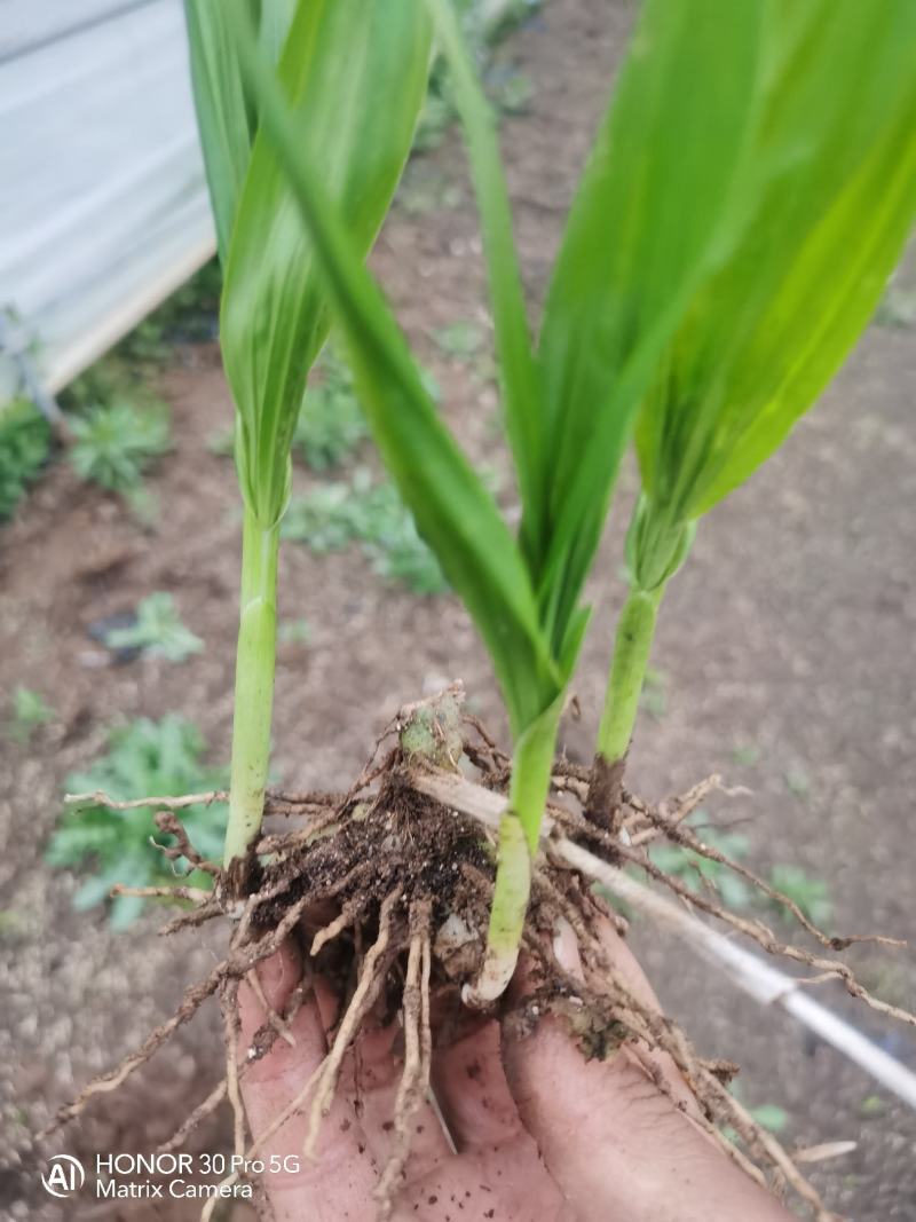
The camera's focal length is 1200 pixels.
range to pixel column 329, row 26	7 inches.
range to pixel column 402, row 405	6 inches.
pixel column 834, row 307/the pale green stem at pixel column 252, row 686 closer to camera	Pixel column 834, row 307.
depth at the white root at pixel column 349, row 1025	9 inches.
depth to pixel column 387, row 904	10 inches.
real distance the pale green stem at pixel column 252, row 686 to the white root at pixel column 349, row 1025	3 inches.
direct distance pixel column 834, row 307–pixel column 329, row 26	4 inches.
